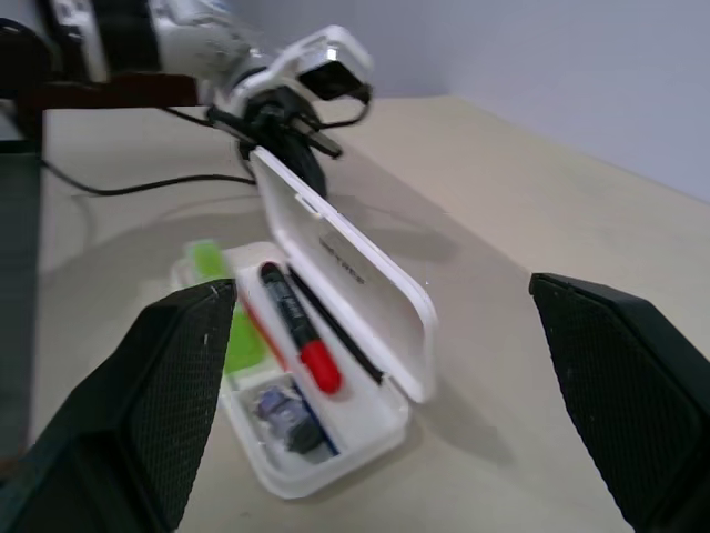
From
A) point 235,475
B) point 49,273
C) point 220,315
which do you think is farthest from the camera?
point 49,273

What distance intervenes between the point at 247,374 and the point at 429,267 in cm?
20.8

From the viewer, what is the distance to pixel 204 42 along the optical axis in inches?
12.87

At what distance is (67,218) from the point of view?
1.333 feet

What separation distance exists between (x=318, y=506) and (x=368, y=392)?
0.072m

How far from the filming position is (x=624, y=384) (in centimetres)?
6.8

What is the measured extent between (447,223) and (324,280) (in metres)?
0.211

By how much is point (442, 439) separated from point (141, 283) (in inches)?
9.95

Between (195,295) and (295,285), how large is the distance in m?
0.260

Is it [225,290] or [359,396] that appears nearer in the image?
[225,290]

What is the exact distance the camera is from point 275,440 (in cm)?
23.1

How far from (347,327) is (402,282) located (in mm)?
91

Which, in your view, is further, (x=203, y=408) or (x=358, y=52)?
(x=358, y=52)

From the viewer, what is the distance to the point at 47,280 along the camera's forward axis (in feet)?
1.093

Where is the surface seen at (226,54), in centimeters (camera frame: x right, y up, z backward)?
(-9.6, 16.6, -33.8)

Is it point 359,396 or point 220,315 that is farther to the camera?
point 359,396

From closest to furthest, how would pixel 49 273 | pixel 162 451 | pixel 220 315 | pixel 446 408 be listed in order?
pixel 162 451 < pixel 220 315 < pixel 446 408 < pixel 49 273

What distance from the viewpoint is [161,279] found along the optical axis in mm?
350

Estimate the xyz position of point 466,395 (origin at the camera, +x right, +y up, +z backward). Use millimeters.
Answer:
(76, -85, -282)

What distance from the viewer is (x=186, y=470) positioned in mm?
72

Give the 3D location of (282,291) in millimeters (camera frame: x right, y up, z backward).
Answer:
(-48, -19, -314)

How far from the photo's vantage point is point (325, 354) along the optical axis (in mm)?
269

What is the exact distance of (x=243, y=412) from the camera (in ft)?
0.795
